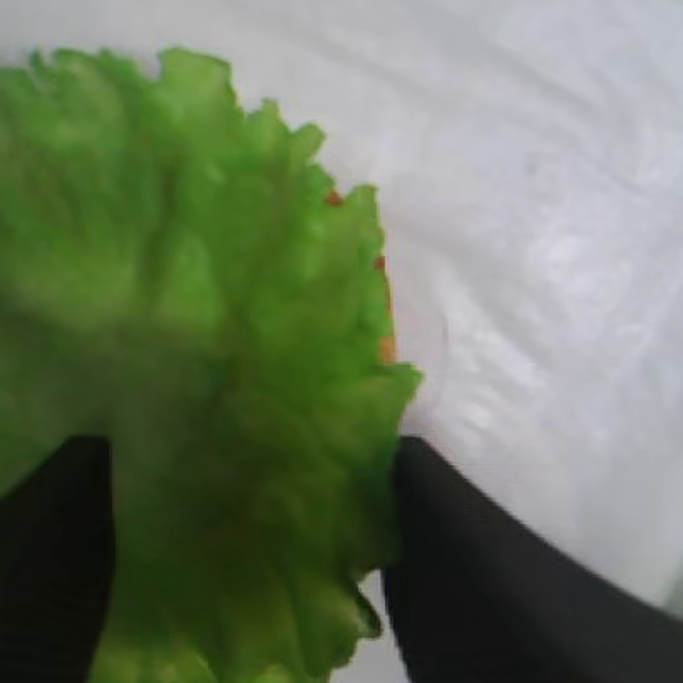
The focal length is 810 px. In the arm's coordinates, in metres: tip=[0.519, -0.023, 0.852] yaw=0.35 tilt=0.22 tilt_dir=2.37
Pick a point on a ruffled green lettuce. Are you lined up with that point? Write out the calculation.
Ruffled green lettuce: at (76, 245)
Spot straight below the gripper: (255, 461)
Gap right in the image ≈ -0.029 m
Gap up in the image ≈ 0.034 m
Image right, in the arm's axes = (cos(yaw), sin(yaw)) = (cos(0.35), sin(0.35)) = (0.939, 0.343)
Image up, in the arm's axes = (-sin(yaw), cos(yaw)) = (-0.343, 0.939)
Move = gap right · image right + gap up · image up = -0.029 · (0.939, 0.343) + 0.034 · (-0.343, 0.939) = (-0.039, 0.022) m
New position = tip + move = (0.519, -0.023) + (-0.039, 0.022) = (0.480, -0.001) m
Length of the move = √((-0.039)² + 0.022²) = 0.045 m
Lined up (within 0.02 m)? 0.045 ≥ 0.02, so no
